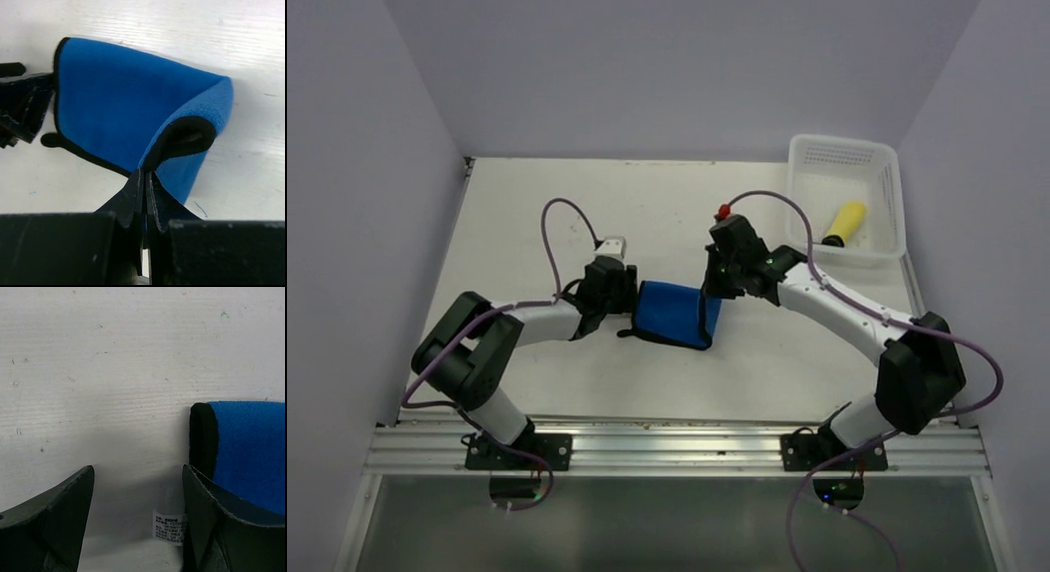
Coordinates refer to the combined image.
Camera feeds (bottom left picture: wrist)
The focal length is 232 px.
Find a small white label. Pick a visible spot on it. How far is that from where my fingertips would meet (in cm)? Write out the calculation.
Where the fingertips would meet: pixel (138, 469), depth ≈ 14.8 cm
Small white label: pixel (169, 526), depth ≈ 15.9 cm
Ahead = object depth - fingertip depth = 15.9 - 14.8 = 1.1 cm
Right of the fingertips ≈ 2.0 cm
Down from the fingertips ≈ 4.1 cm
Distance = √(ahead² + right² + down²) = √(1.1² + 2.0² + 4.1²) = 4.7 cm
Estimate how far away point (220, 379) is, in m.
0.167
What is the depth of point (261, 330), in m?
0.173
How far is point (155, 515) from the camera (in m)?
0.158
